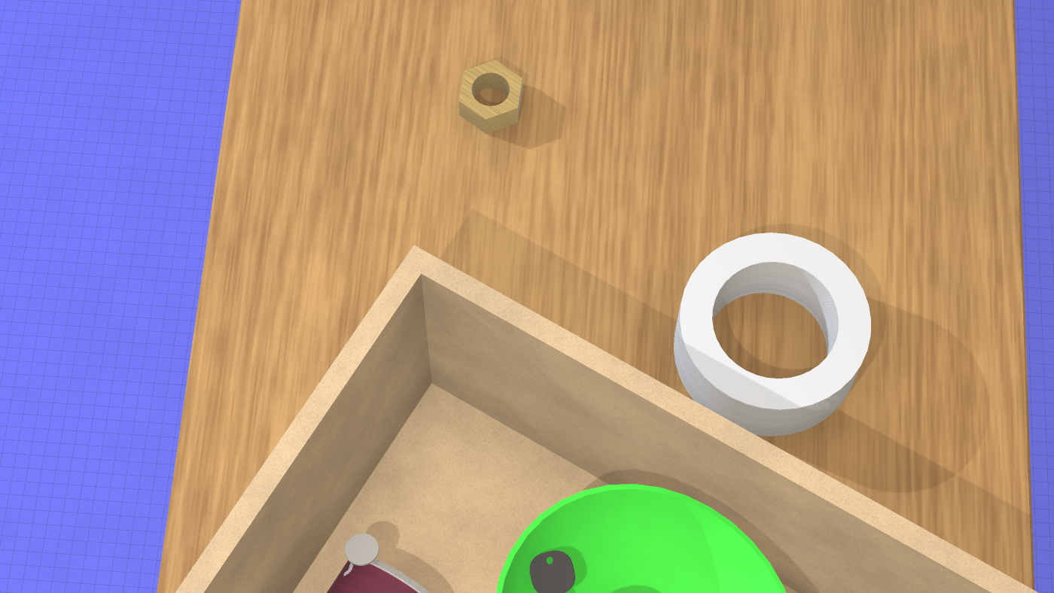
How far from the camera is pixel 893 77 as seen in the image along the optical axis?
132.2cm

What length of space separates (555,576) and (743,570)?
4.26 inches

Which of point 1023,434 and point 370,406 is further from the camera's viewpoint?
point 1023,434

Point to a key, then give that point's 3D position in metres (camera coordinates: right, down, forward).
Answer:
[552, 573], at (0.013, 0.147, 1.062)

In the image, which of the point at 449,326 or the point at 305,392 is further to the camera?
the point at 305,392

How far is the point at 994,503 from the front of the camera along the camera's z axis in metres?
1.208

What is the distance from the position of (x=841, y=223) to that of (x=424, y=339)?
0.296 m

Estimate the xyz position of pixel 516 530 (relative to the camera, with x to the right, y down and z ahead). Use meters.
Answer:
(-0.006, 0.140, 1.195)

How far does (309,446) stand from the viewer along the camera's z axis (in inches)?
41.29

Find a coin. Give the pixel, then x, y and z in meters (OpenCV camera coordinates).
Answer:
[361,549], at (-0.093, 0.142, 1.125)

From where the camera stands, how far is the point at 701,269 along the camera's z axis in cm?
121.4

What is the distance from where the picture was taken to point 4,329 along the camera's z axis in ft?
7.021

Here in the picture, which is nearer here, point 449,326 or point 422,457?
point 449,326

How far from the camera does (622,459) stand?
3.784 ft

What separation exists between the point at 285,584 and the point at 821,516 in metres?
0.314

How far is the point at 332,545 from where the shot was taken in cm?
119.0

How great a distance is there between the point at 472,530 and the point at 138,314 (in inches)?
40.75

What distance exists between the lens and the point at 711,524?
109.4 centimetres

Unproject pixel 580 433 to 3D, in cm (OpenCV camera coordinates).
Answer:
(3.1, 7.9, 115.6)
